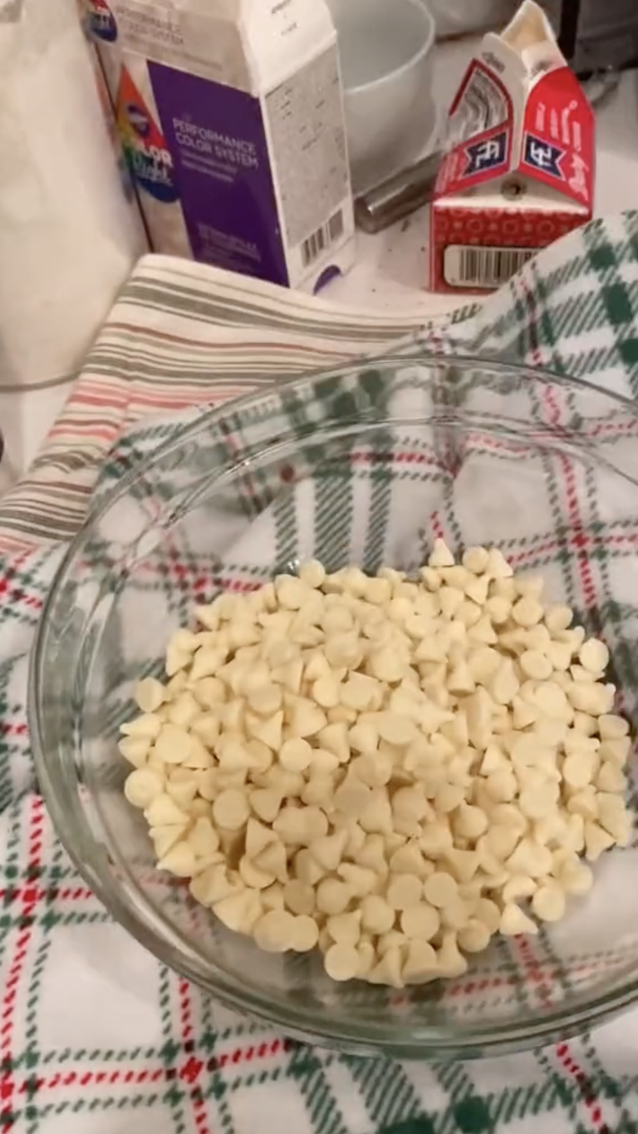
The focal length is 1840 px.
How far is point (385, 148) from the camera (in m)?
0.82
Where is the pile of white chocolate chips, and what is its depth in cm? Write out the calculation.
Pixel: (383, 763)
Edges: (128, 777), (628, 750)
Size in the image = sqrt((628 - 128)**2 + (777 - 750)**2) = 501 px
Actual size ~ 17.1 cm
Depth = focal length * actual size / size in the image = 1840 * 17.1 / 501 = 62.8 cm
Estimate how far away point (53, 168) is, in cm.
70.7
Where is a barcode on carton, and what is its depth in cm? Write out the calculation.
Pixel: (481, 265)
Edges: (443, 269), (533, 255)
Size in the image = sqrt((533 - 443)**2 + (269 - 255)**2) = 91 px
Actual size ~ 3.8 cm
Depth = focal length * actual size / size in the image = 1840 * 3.8 / 91 = 76.8 cm
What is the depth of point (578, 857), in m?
0.62
